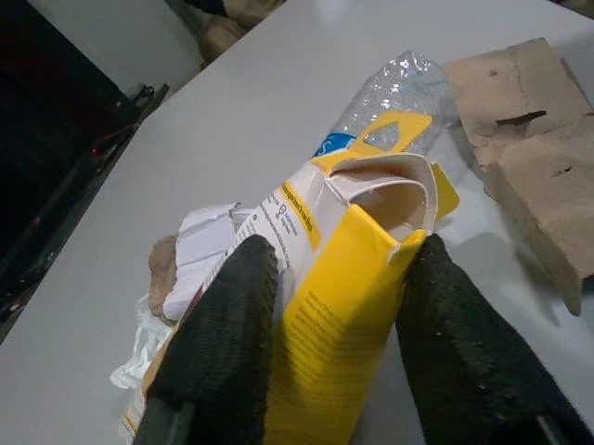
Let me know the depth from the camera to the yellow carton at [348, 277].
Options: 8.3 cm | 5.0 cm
8.3 cm
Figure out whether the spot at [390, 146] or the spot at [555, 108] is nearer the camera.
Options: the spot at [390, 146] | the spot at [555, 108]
the spot at [390, 146]
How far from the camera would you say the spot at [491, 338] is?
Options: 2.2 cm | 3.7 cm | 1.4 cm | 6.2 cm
6.2 cm
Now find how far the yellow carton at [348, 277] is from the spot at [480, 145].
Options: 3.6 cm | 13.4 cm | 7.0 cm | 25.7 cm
13.4 cm
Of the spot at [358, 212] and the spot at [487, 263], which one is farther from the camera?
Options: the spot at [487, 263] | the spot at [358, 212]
the spot at [487, 263]
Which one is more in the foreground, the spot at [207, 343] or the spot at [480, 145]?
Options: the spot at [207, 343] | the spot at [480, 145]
the spot at [207, 343]
